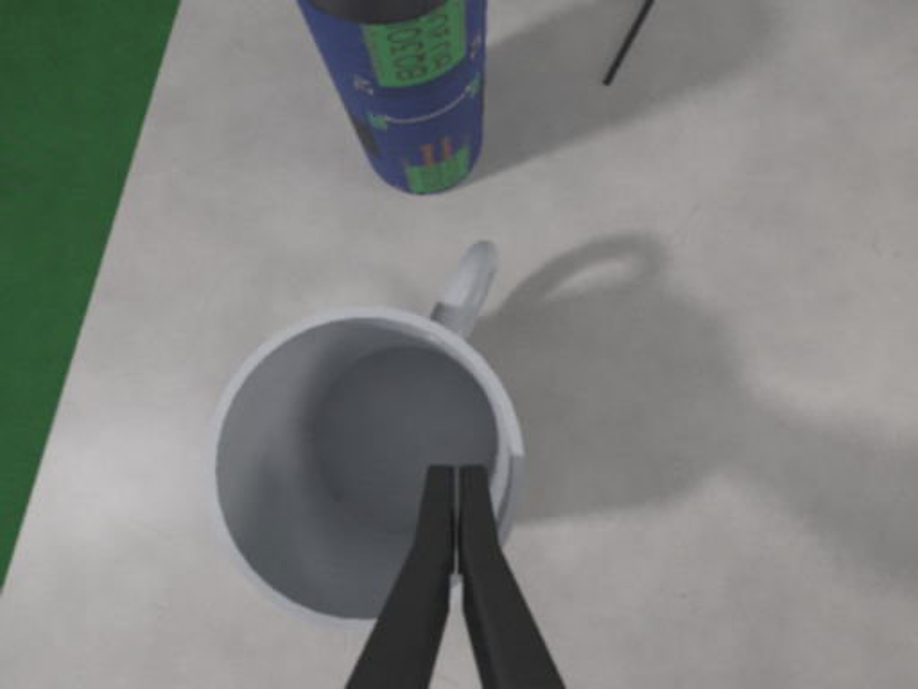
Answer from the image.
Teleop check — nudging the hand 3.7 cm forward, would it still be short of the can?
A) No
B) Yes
B) Yes
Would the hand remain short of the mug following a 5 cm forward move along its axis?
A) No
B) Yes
B) Yes
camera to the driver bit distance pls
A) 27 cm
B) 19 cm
A) 27 cm
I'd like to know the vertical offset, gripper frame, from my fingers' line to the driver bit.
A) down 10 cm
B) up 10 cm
B) up 10 cm
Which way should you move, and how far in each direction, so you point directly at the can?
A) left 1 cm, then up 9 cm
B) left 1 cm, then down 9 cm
A) left 1 cm, then up 9 cm
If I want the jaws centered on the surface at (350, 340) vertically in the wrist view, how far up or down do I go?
Up 1 cm.
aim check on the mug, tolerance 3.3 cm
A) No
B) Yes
A) No
